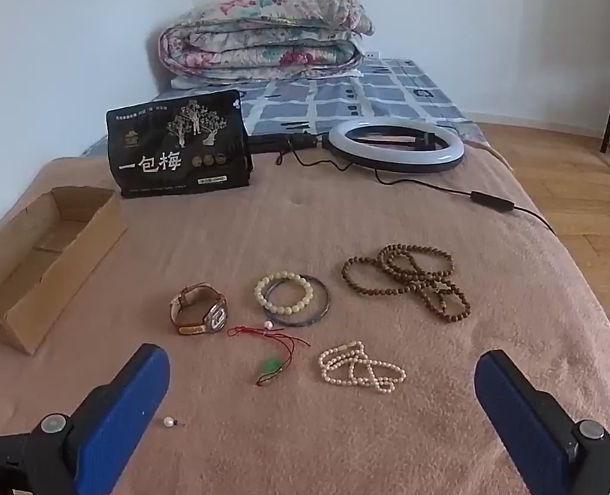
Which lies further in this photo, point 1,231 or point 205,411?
point 1,231

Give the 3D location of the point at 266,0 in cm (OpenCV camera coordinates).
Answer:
(-13.8, -82.5, 103.1)

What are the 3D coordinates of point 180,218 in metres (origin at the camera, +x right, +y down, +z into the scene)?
(-0.183, -0.042, 0.519)

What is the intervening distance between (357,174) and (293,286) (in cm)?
27.0

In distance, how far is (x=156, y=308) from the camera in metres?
0.38

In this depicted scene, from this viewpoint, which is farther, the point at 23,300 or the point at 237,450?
the point at 23,300

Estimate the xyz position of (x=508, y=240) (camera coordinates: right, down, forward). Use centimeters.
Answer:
(26.8, -0.9, 43.5)

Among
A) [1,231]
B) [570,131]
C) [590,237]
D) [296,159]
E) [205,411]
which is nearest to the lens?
[205,411]

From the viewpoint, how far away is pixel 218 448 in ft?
0.85

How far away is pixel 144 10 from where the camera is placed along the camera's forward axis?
1.02 metres

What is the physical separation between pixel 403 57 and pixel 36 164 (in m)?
1.55

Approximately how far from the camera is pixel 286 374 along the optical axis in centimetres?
31.4

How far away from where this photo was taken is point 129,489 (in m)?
0.22

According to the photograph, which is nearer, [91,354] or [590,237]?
[91,354]

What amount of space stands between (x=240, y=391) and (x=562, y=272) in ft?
1.31

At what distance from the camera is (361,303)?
0.37 m

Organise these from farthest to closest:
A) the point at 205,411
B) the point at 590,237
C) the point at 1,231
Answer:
the point at 590,237 → the point at 1,231 → the point at 205,411

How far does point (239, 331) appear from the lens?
1.157 feet

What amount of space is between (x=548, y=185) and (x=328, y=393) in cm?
132.0

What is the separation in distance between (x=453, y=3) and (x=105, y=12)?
144.4 centimetres

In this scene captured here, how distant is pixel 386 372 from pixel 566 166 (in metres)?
1.55

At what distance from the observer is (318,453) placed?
0.25 metres

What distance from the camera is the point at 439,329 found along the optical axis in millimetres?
340
